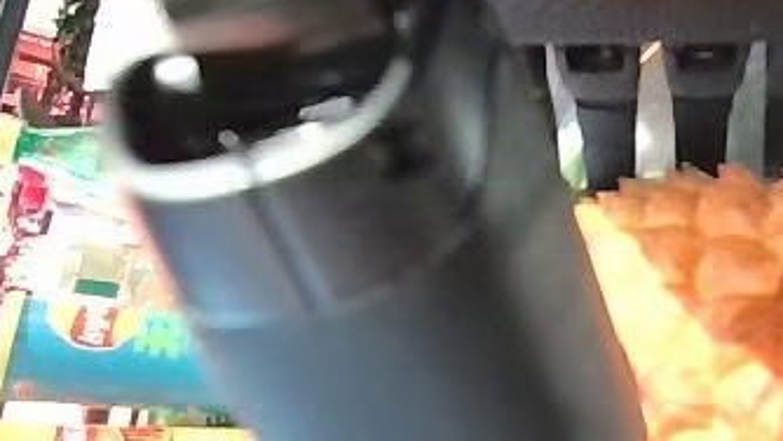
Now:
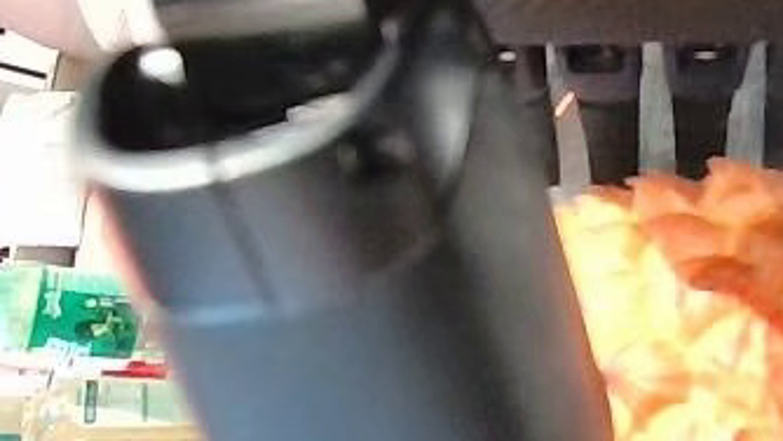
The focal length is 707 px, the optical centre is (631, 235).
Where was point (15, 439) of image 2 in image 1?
[113, 287]
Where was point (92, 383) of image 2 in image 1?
hidden
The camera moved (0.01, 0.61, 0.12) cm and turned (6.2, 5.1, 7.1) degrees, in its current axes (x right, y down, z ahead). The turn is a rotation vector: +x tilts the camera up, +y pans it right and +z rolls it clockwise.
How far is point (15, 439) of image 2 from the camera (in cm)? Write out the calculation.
Same point in image 1: (113, 287)
Lens distortion: small
With the camera's turn undone = (113, 287) rotated by (-6.2, -5.1, -7.1) degrees = (14, 446)
Parallax in y = 446 - 439 = 7 px, too small to triangulate
Depth ≈ 43.2 cm
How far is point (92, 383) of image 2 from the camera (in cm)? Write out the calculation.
Same point in image 1: hidden, so can't triangulate
Depth ≈ 47.9 cm
